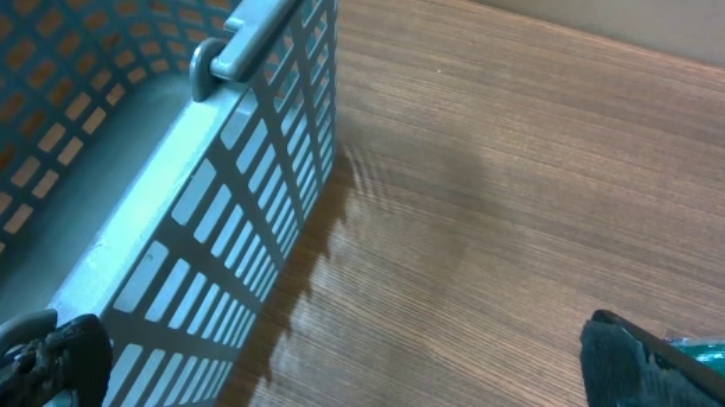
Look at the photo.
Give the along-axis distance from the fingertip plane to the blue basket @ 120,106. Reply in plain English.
Around 14.7 inches to go.
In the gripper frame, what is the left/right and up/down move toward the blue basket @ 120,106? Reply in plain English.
Move the gripper 9.1 inches to the left and 2.5 inches down.
